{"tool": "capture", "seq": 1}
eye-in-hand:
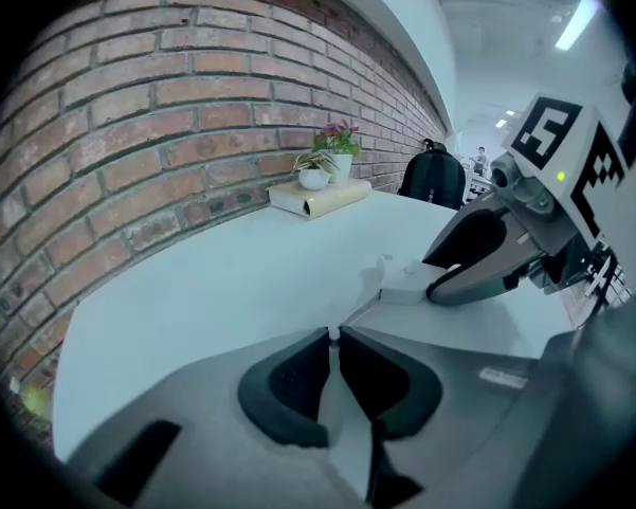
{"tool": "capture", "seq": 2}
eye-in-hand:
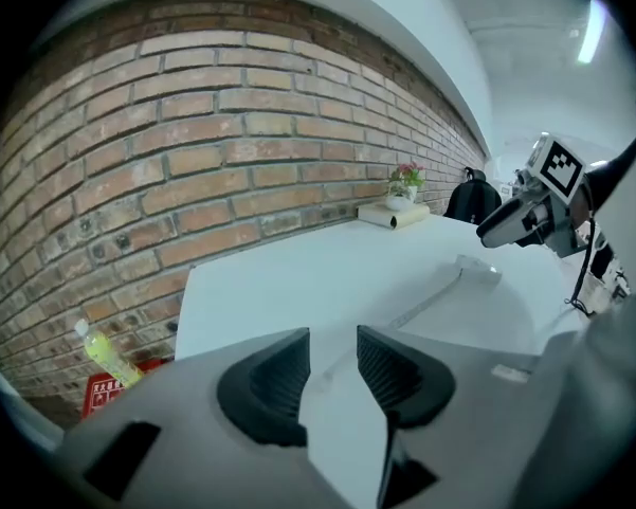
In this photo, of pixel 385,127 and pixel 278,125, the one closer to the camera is pixel 278,125.
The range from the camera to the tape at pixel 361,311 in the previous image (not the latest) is 134 mm.
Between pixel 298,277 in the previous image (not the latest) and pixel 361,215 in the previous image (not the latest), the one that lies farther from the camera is pixel 361,215 in the previous image (not the latest).
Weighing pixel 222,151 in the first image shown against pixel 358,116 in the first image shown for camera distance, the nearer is pixel 222,151 in the first image shown.
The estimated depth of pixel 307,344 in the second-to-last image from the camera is 84 mm.
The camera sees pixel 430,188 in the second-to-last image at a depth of 663 mm.
